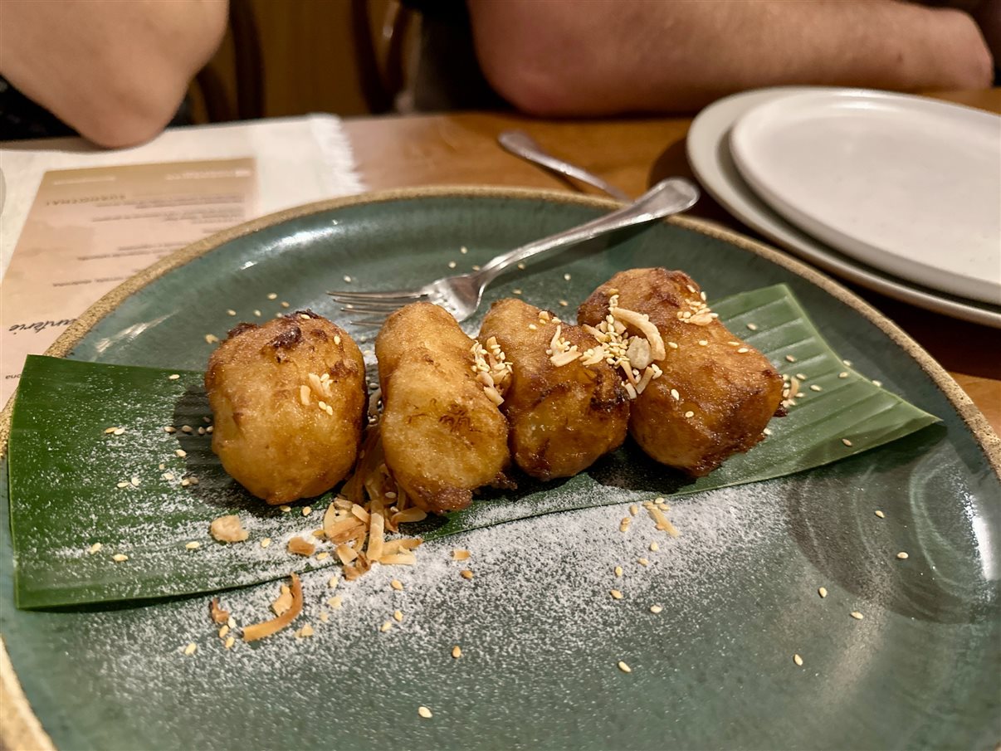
1. Looking at this photo, what's the depth of the silver fork at (475, 282) in cm? Number only.
35.9
2. Does the golden fried fritter at (436, 411) surpass 1.4 centimetres in width? True or false?
True
3. From the camera, how far is the banana leaf in cm? Number only.
26.6
4. Looking at the picture, what's the actual width of the fork tine at (375, 295) in cm? Number only.
0.3
5. Tell me how long the golden fried fritter at (436, 411) is, end to end. (Unit: cm) Number only.
6.3
6. Between the fork handle at (612, 221) and the golden fried fritter at (436, 411), what's closest to the camera?
golden fried fritter
7. I need to know which of the fork tine at (375, 295) and the toasted coconut flake at (280, 619) is farther from the camera.
fork tine
